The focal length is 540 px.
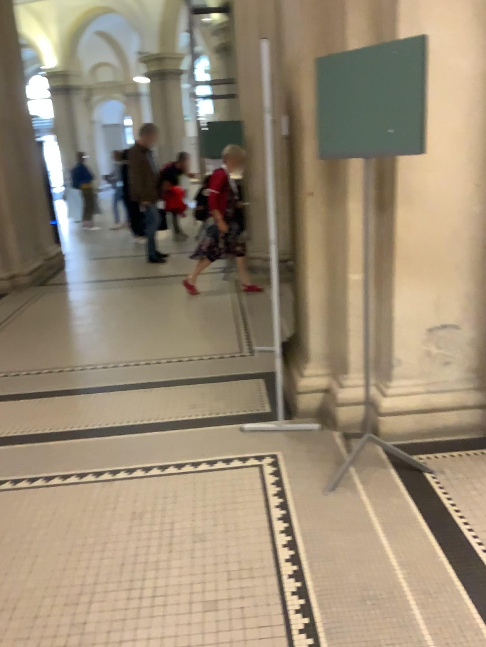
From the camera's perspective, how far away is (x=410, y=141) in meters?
2.01

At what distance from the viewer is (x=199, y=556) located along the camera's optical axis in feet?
6.85

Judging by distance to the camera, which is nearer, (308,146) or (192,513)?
(192,513)

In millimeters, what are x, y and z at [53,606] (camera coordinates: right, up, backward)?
(-666, -996, -1899)

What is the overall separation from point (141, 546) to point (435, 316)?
68.5 inches

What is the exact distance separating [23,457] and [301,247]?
72.5 inches

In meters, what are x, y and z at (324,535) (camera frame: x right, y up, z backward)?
(0.31, -0.84, -2.14)

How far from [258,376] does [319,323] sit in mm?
828

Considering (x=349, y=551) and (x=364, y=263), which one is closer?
(x=349, y=551)

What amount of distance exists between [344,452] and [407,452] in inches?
12.2

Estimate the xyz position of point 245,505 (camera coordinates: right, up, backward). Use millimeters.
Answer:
(7, -799, -2361)

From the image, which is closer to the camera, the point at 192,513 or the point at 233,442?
the point at 192,513

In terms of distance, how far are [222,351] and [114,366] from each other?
82 cm

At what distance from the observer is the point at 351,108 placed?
2158mm

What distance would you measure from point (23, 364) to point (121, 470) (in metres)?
1.92

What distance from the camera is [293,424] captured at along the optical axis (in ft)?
10.00

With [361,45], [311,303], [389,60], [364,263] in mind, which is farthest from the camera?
[311,303]

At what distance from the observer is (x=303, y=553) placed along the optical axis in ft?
6.72

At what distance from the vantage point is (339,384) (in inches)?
117

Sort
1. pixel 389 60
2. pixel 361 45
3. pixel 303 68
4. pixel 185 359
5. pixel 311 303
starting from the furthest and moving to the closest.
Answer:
pixel 185 359, pixel 311 303, pixel 303 68, pixel 361 45, pixel 389 60

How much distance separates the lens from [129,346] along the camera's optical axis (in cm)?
445

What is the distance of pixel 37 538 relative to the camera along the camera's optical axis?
225 centimetres

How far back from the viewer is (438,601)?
1.81 meters
